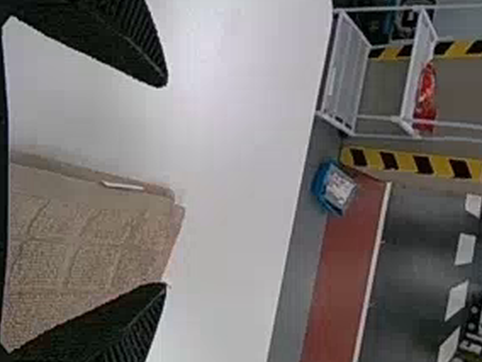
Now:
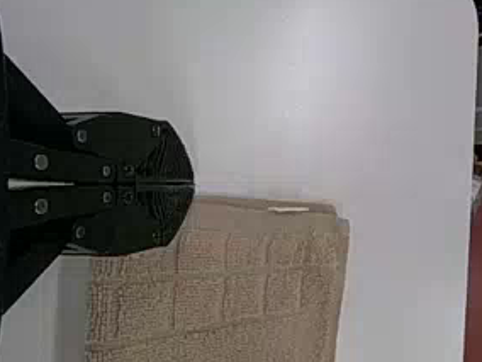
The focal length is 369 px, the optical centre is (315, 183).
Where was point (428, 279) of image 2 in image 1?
[236, 269]
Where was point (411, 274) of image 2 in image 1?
[214, 263]
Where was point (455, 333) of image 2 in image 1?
[263, 326]
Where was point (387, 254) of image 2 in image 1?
[184, 238]
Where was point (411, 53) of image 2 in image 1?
[247, 28]
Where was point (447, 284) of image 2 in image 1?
[259, 276]
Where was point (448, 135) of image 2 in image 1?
[282, 124]
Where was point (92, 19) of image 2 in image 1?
out of view
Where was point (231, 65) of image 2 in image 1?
out of view
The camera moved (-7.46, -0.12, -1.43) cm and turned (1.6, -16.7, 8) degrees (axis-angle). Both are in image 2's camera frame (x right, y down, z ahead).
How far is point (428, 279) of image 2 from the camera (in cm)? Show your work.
Same point in image 1: (236, 269)
Lens distortion: small
Corrected for the turn = (236, 269) rotated by (-1.6, 16.7, -8) degrees = (358, 281)
Disparity in x = 358 - 428 = -70 px
Pixels from centre = 358 - 315 = 43 px
Depth = (focal length * move right - pixels from centre * move ahead) / disparity = (369 * (-7.46) - 43 * (-1.43)) / (-70) = (-2752.74 - (-61.49)) / (-70) = -2691.25 / (-70) = 38.4 cm
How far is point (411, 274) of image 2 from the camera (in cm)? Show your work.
Same point in image 1: (214, 263)
Lens distortion: small
Corrected for the turn = (214, 263) rotated by (-1.6, 16.7, -8) degrees = (336, 277)
Disparity in x = 336 - 411 = -75 px
Pixels from centre = 336 - 315 = 21 px
Depth = (focal length * move right - pixels from centre * move ahead) / disparity = (369 * (-7.46) - 21 * (-1.43)) / (-75) = (-2752.74 - (-30.03)) / (-75) = -2722.71 / (-75) = 36.3 cm
